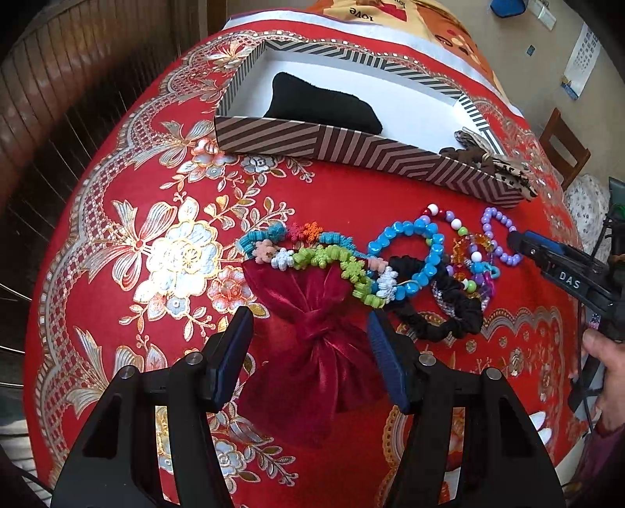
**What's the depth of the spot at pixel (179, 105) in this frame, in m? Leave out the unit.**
0.200

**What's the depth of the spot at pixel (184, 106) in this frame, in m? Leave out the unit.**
0.200

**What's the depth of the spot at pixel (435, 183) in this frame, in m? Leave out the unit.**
0.196

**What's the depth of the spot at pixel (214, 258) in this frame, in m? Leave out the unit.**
0.140

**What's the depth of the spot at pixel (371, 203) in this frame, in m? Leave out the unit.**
0.175

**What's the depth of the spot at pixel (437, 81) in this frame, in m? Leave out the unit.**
0.267

